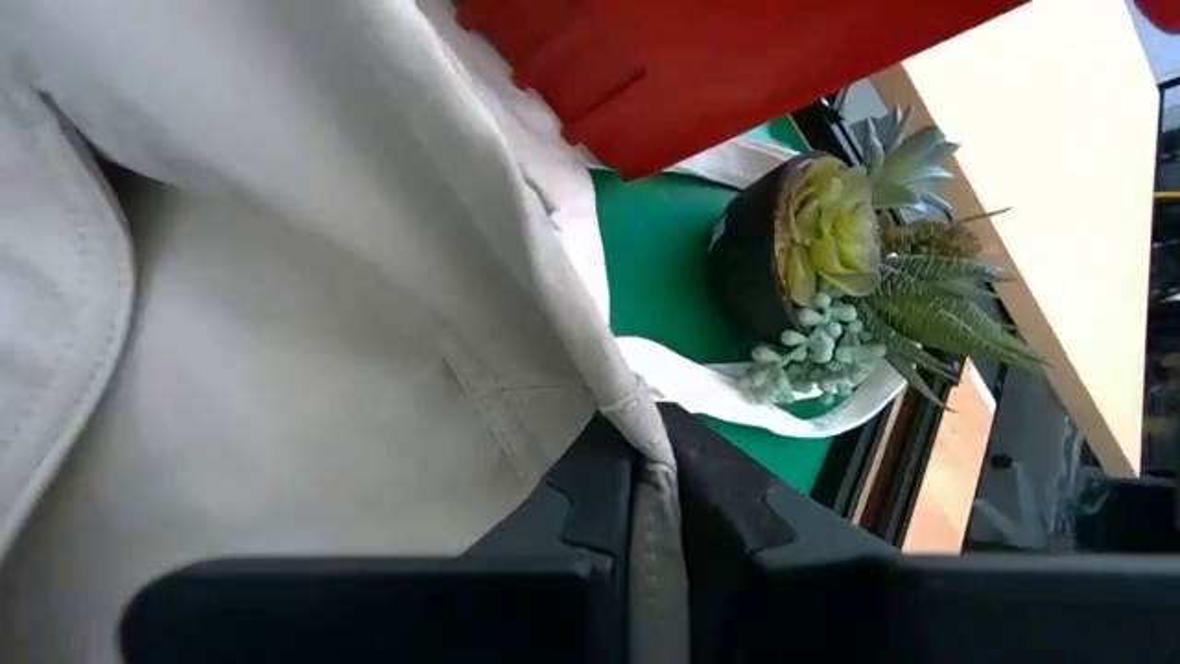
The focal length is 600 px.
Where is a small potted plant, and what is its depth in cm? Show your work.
Pixel: (850, 288)
Opposite edges: (744, 325), (972, 235)
Apparent size = sqrt((972 - 744)^2 + (325 - 235)^2) = 245 px
Real size ≈ 11.3 cm
Distance = focal length * real size / apparent size = 600 * 11.3 / 245 = 27.7 cm
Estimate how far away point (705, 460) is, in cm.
7.9
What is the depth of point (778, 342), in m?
0.290
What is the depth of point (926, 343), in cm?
26.7
